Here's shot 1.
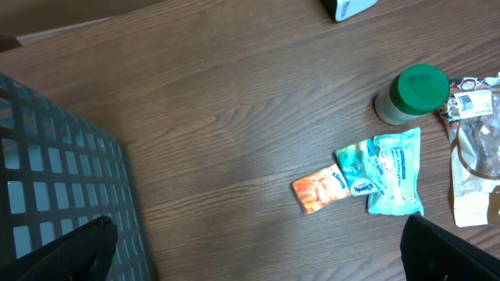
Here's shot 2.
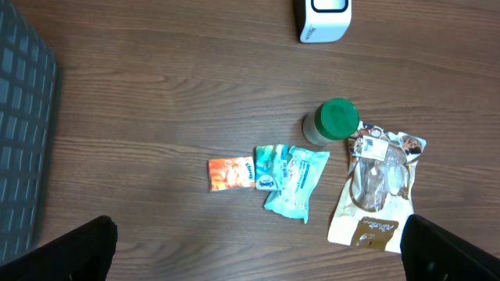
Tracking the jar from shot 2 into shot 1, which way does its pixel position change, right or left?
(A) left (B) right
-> (B) right
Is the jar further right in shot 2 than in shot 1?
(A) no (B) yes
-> (A) no
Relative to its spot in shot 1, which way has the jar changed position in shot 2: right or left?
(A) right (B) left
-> (B) left
